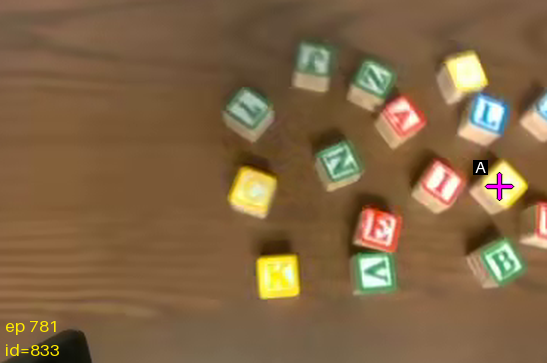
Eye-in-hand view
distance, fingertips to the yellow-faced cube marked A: 0.345 m
